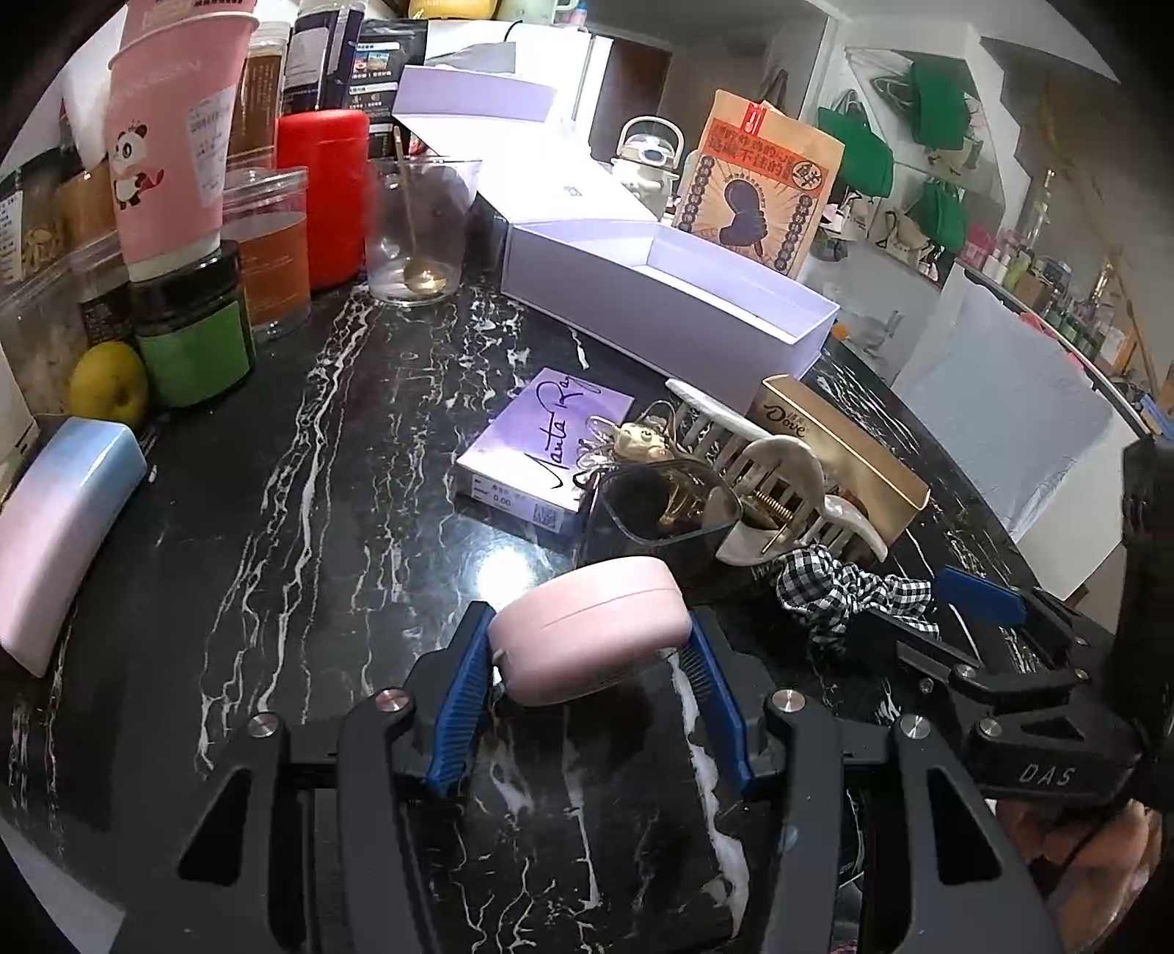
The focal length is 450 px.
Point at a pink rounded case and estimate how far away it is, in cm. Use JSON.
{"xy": [596, 624], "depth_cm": 8.9}
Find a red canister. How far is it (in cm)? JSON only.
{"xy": [332, 230], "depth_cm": 26.0}
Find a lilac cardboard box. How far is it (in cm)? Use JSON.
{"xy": [519, 465], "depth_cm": 17.1}
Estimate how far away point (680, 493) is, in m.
0.16
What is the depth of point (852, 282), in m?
1.96
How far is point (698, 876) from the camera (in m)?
0.09
